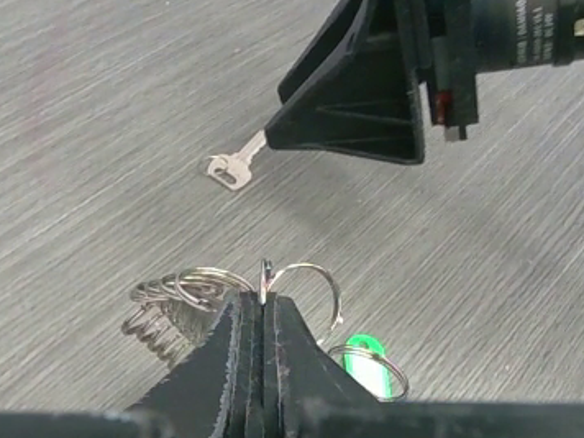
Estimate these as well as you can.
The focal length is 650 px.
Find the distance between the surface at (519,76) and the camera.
I'd say 0.497 metres.

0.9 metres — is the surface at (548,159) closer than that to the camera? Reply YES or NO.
YES

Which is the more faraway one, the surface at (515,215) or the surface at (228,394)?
The surface at (515,215) is deeper.

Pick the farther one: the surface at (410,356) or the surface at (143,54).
The surface at (143,54) is further.

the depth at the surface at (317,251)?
Somewhere near 0.366 metres.

